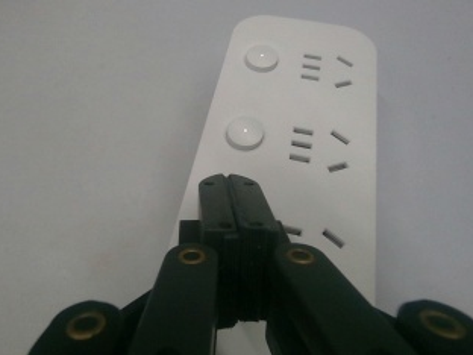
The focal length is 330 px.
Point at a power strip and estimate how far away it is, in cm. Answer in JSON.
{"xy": [290, 132], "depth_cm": 12.8}
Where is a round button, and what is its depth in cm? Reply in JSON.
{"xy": [246, 132], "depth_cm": 12.7}
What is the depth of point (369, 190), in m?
0.12
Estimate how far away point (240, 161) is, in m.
0.12
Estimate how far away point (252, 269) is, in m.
0.07
